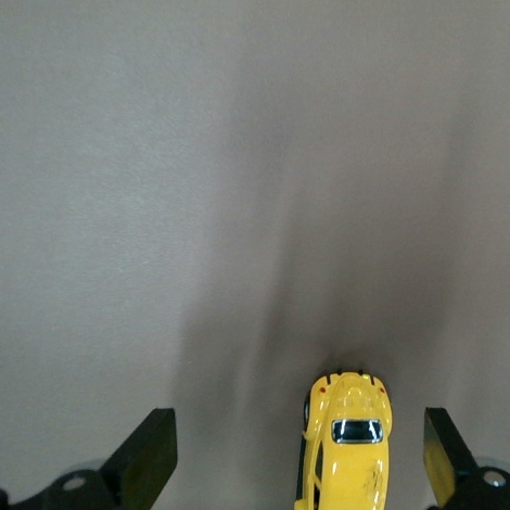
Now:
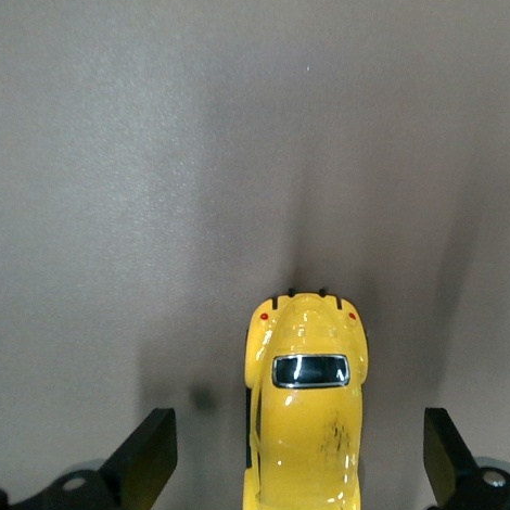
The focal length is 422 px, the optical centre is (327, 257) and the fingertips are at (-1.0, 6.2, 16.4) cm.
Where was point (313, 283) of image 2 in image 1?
[354, 364]
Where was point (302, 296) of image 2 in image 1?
[347, 375]
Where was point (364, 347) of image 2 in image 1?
[389, 412]
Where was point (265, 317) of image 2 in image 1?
[323, 390]
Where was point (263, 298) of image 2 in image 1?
[319, 374]
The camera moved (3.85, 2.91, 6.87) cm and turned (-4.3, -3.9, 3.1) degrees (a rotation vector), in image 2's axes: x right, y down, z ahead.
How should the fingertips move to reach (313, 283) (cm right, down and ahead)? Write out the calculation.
Same point in image 1: (354, 364)
Lens distortion: small
Without the rotation = (354, 364) rotated by (4.3, 3.9, -3.1) degrees = (387, 329)
Parallax in x = 387 - 313 = 74 px
Pixels from centre = 387 - 327 = 60 px
Depth = (focal length · move right - pixels from centre · move ahead) / parallax = (422 · 3.85 - 60 · 6.87) / 74 = (1624.7 - 412.2) / 74 = 1212.5 / 74 = 16.4 cm
Right of the camera = (x - centre x) · depth / focal length = (313 - 327) · 16.4 / 422 = -0.5 cm
Down from the camera = (y - centre y) · depth / focal length = (283 - 257) · 16.4 / 422 = 1.0 cm
Offset = (right, down, depth) - fingertips = (-0.5, 1.0, 16.4) - (-1.0, 6.2, 16.4) = (0.5, -5.2, 0.0) cm
Would the fingertips close on that exact spot? no
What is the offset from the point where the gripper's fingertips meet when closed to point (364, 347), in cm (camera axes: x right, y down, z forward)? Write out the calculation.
Same point in image 1: (389, 412)
Lens distortion: small
Without the rotation = (389, 412) rotated by (4.3, 3.9, -3.1) degrees = (424, 374)
Parallax in x = 424 - 364 = 60 px
Pixels from centre = 424 - 327 = 97 px
Depth = (focal length · move right - pixels from centre · move ahead) / parallax = (422 · 3.85 - 97 · 6.87) / 60 = (1624.7 - 666.39) / 60 = 958.31 / 60 = 16.0 cm
Right of the camera = (x - centre x) · depth / focal length = (364 - 327) · 16.0 / 422 = 1.4 cm
Down from the camera = (y - centre y) · depth / focal length = (347 - 257) · 16.0 / 422 = 3.4 cm
Offset = (right, down, depth) - fingertips = (1.4, 3.4, 16.0) - (-1.0, 6.2, 16.4) = (2.4, -2.8, -0.4) cm
Would the fingertips close on that exact spot? no
